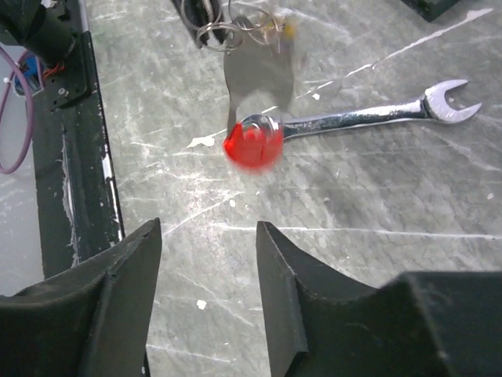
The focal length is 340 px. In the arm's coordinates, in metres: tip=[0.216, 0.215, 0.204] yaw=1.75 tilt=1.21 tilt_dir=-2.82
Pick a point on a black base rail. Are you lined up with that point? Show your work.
Black base rail: pixel (68, 157)
Going straight down, the gripper lands at: (286, 265)
Error right in the image ≈ -0.282 m
Error up in the image ≈ 0.148 m
Image right, in the arm's axes = (cos(yaw), sin(yaw)) = (cos(1.75), sin(1.75)) = (-0.178, 0.984)
Image up, in the arm's axes = (-sin(yaw), cos(yaw)) = (-0.984, -0.178)
Move = error right · image right + error up · image up = -0.282 · (-0.178, 0.984) + 0.148 · (-0.984, -0.178) = (-0.095, -0.304) m
Target = tip + move = (0.216, 0.215) + (-0.095, -0.304) = (0.121, -0.089) m
Distance to move = √((-0.095)² + (-0.304)²) = 0.318 m
Lined up (within 0.02 m)? 0.318 ≥ 0.02, so no
